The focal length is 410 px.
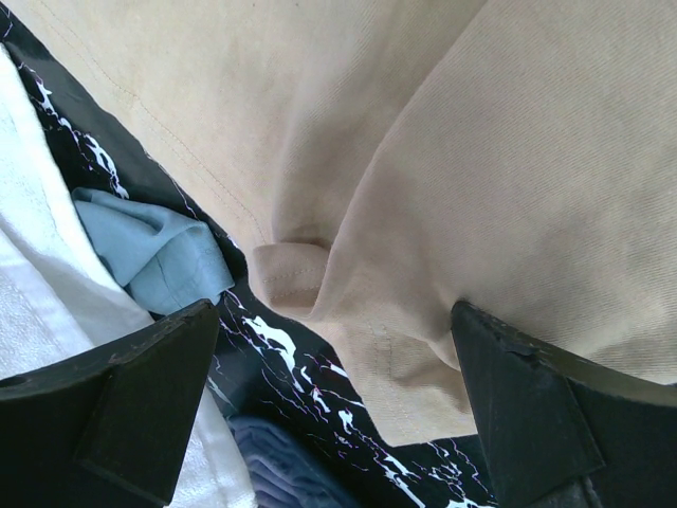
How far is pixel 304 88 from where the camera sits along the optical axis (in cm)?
13.5

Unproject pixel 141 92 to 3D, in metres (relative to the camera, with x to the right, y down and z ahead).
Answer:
(-0.092, -0.076, 0.189)

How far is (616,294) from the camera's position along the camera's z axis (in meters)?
0.107

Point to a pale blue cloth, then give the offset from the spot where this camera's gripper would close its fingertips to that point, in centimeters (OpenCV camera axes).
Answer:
(152, 249), offset (-10.1, -2.4, 7.7)

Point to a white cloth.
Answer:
(38, 275)

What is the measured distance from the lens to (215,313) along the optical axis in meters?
0.150

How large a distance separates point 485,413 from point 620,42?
9.7 centimetres

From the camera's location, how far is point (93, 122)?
0.231 metres

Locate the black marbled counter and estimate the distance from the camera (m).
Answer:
(307, 392), 0.249 m

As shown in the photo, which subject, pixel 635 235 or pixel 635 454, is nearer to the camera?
pixel 635 454

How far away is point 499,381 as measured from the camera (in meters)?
0.108

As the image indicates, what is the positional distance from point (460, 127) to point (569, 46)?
0.096 feet

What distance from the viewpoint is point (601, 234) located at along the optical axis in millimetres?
105

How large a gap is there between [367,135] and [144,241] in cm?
15.3

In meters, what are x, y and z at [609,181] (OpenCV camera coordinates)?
(0.065, -0.018, 0.099)

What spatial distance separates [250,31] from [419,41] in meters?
0.065

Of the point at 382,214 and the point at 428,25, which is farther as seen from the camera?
the point at 382,214

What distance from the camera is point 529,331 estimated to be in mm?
127

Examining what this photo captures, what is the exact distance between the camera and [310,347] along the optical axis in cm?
22.3

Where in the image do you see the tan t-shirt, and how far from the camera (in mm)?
[476, 159], 111 mm

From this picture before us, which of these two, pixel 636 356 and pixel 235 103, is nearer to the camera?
pixel 636 356
